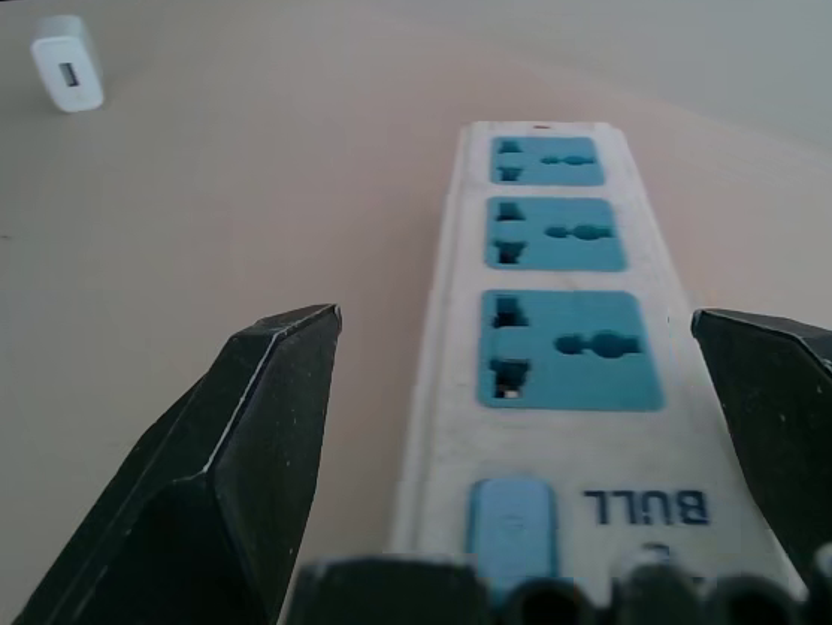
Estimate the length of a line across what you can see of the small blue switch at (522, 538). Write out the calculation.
Physical span ≈ 1.2 cm
Edges: (466, 541), (555, 537)
Span in the image = √((555 − 466)² + (541 − 537)²) = 89 px
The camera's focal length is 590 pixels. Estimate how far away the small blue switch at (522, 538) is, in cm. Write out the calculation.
Distance from the camera = focal length × physical span ÷ span in the image = 590 × 1.2 ÷ 89 = 8.0 cm
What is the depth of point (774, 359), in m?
0.080
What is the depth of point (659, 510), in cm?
8.2
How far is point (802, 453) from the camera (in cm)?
7.3
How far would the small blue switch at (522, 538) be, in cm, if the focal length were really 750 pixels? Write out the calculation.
Distance from the camera = focal length × physical span ÷ span in the image = 750 × 1.2 ÷ 89 = 10.1 cm
